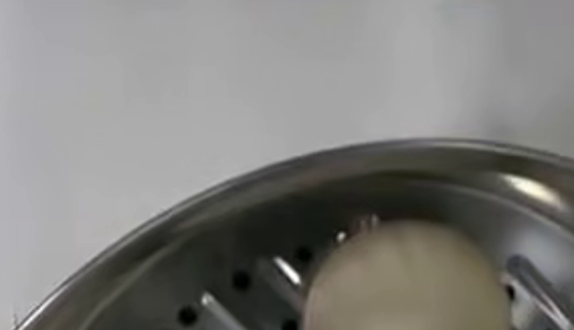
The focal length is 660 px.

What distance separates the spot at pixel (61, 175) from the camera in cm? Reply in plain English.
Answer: Depth: 38.6 centimeters.
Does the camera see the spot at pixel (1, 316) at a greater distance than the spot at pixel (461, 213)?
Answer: Yes
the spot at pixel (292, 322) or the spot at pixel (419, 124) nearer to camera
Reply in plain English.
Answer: Going with the spot at pixel (292, 322).
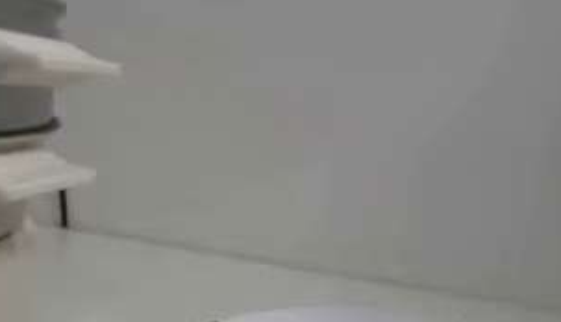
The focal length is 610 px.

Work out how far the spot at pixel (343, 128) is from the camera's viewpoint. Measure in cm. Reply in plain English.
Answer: Close to 63.4 centimeters.
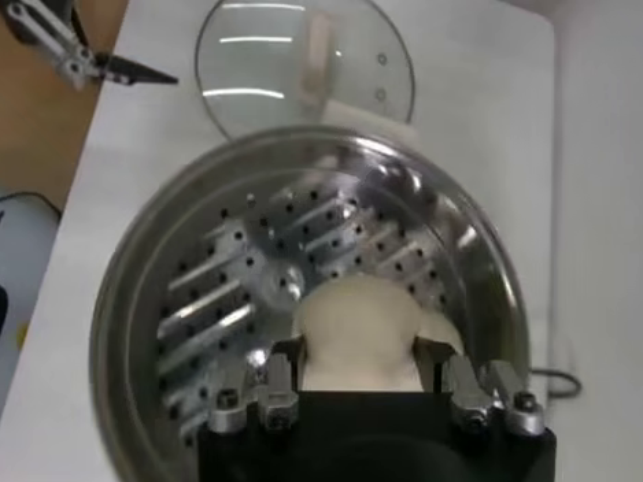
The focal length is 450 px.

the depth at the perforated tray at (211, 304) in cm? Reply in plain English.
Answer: Estimated at 35.6 centimeters.
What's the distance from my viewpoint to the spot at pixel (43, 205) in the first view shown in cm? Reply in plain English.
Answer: About 38.4 centimeters from the camera.
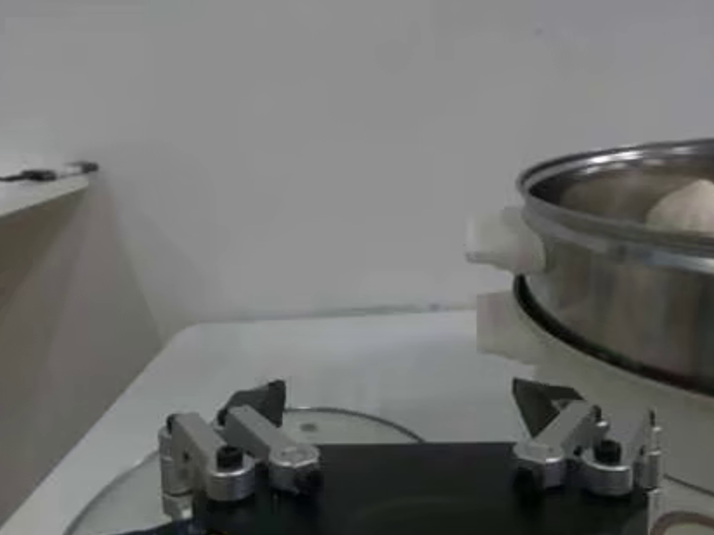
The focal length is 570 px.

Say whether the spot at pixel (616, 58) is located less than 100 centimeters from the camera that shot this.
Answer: Yes
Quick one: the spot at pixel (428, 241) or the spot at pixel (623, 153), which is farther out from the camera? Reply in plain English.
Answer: The spot at pixel (428, 241) is the farther one.
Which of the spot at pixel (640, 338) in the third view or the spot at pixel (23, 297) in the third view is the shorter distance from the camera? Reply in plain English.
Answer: The spot at pixel (640, 338) in the third view is nearer.
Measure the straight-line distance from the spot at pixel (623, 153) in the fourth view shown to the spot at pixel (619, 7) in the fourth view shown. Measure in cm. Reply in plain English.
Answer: I get 25.8 centimeters.
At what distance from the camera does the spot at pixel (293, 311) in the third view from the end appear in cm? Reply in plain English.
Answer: 43.9 centimeters.
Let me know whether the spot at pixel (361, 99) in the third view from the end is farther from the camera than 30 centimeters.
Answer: Yes
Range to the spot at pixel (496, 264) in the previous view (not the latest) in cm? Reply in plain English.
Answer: It's roughly 32.2 centimeters from the lens.
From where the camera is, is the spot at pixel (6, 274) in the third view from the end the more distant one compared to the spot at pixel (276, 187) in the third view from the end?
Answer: No
